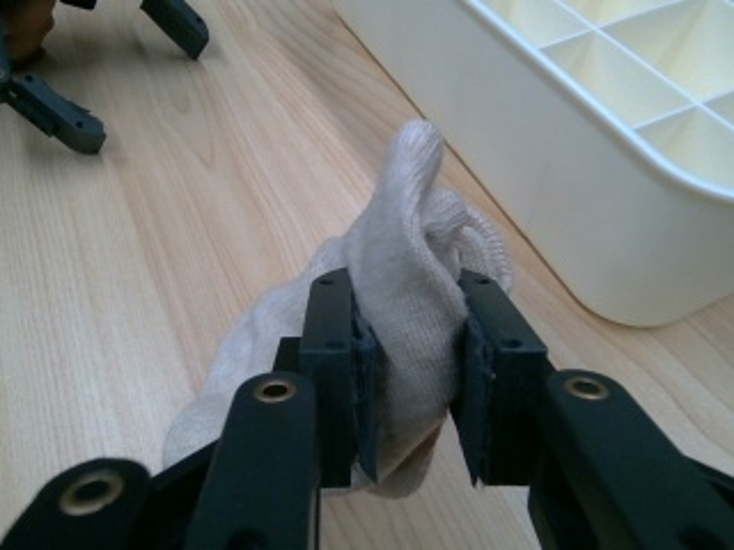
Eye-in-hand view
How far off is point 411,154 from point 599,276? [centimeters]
11 cm.
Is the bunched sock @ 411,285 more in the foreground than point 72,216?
Yep.
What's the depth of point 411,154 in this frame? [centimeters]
9 cm.
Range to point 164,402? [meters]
0.17 m.
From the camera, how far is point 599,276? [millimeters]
173 mm.
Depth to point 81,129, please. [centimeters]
23 cm.
